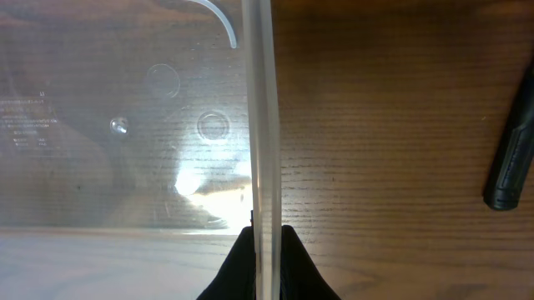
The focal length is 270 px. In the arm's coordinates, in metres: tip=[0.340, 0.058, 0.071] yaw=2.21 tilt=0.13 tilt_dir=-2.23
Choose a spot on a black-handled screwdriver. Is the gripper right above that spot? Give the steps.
Black-handled screwdriver: at (509, 171)
Where the gripper would land: (269, 165)
Offset right in the image ≈ 0.141 m
Offset up in the image ≈ 0.004 m
Image right, in the arm's axes = (cos(yaw), sin(yaw)) = (cos(2.21), sin(2.21)) = (-0.597, 0.803)
Image up, in the arm's axes = (-sin(yaw), cos(yaw)) = (-0.803, -0.597)
Move = offset right * image right + offset up * image up = 0.141 * (-0.597, 0.803) + 0.004 * (-0.803, -0.597) = (-0.087, 0.111) m
Target = tip + move = (0.340, 0.058) + (-0.087, 0.111) = (0.253, 0.169) m
Distance to move = sqrt((-0.087)^2 + 0.111^2) = 0.141 m
Lined up (within 0.02 m)? 0.141 >= 0.02, so no
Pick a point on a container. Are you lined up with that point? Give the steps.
Container: at (139, 104)
Where the gripper would land: (269, 165)
Offset right in the image ≈ -0.081 m
Offset up in the image ≈ 0.037 m
Image right, in the arm's axes = (cos(yaw), sin(yaw)) = (cos(2.21), sin(2.21)) = (-0.597, 0.803)
Image up, in the arm's axes = (-sin(yaw), cos(yaw)) = (-0.803, -0.597)
Move = offset right * image right + offset up * image up = -0.081 * (-0.597, 0.803) + 0.037 * (-0.803, -0.597) = (0.019, -0.087) m
Target = tip + move = (0.340, 0.058) + (0.019, -0.087) = (0.359, -0.029) m
Distance to move = sqrt(0.019^2 + (-0.087)^2) = 0.089 m
Lined up (within 0.02 m)? 0.089 >= 0.02, so no
